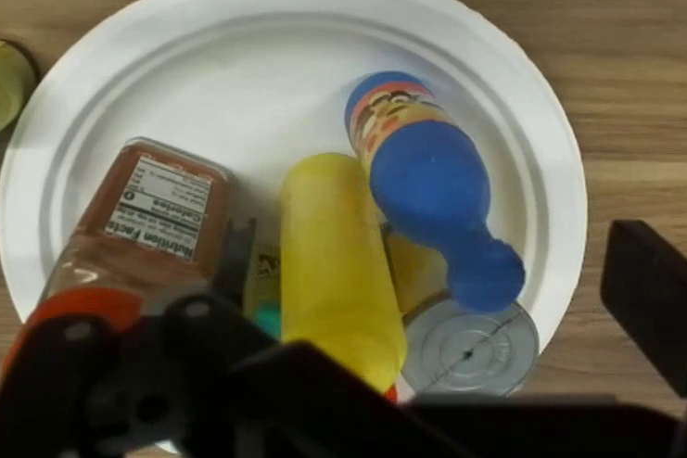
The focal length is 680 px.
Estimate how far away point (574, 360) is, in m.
0.300
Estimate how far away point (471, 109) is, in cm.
24.1
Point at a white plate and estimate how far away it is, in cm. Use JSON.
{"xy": [218, 69], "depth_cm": 24.0}
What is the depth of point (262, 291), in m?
0.238
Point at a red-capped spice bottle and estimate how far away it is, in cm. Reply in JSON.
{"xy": [148, 234], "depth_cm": 19.9}
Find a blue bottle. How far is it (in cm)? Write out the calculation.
Location: (416, 153)
Opposite edges: (386, 217), (484, 168)
Span in pixels = √((484 - 386)² + (217 - 168)²) = 110 px
True span ≈ 3.0 cm
Distance from the camera = focal length × true span / span in pixels = 680 × 3.0 / 110 = 18.5 cm
